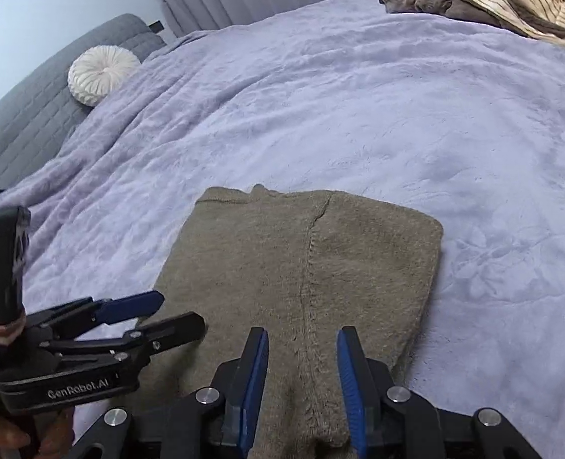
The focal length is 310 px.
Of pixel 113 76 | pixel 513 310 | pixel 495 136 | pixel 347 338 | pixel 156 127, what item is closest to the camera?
pixel 347 338

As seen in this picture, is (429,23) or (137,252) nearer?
(137,252)

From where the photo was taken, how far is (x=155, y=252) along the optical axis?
14.50 inches

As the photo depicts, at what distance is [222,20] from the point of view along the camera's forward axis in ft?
5.830

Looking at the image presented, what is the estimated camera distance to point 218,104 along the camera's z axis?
64.6cm

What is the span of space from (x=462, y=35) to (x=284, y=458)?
0.668 m

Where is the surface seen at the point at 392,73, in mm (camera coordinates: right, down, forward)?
(165, -246, 412)

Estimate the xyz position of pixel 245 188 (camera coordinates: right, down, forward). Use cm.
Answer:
(-4.6, -5.2, 38.0)

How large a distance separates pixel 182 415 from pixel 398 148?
317 millimetres

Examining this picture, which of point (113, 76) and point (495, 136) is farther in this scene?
point (113, 76)

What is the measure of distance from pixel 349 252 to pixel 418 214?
0.060 metres

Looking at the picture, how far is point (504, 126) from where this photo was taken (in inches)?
10.62

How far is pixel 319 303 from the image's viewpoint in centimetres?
17.2

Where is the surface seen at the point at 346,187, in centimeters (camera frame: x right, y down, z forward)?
(6.2, -4.2, 29.8)

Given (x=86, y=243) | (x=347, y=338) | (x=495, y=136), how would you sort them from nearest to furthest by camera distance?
(x=347, y=338), (x=495, y=136), (x=86, y=243)

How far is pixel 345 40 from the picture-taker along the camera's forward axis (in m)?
0.609

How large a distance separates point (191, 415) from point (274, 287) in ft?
0.428

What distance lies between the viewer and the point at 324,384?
140mm

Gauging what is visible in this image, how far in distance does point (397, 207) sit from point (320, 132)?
212 mm

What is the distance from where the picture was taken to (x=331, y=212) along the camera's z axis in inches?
9.14

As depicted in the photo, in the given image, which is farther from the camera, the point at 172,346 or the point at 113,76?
the point at 113,76

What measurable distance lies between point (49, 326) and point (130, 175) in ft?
1.596

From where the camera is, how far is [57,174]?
716 mm
